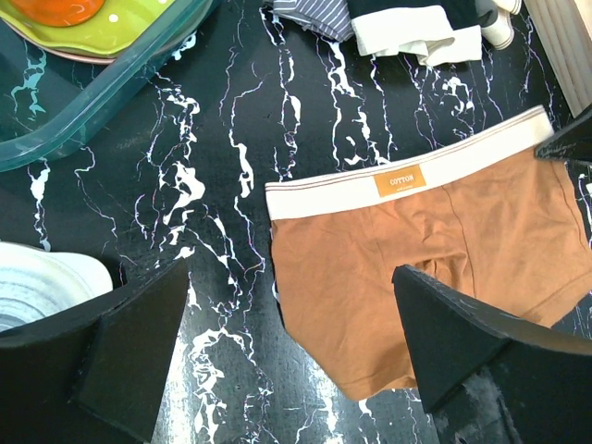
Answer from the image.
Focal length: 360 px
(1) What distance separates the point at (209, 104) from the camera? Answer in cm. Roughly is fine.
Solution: 35 cm.
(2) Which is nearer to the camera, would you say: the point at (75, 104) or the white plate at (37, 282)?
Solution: The point at (75, 104).
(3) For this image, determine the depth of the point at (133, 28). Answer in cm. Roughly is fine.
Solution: 32 cm.
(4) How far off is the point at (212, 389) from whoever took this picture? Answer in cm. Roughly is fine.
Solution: 31 cm.
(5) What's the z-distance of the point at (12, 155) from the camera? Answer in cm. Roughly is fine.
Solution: 23 cm.
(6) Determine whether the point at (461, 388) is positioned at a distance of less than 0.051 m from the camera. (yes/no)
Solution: No.
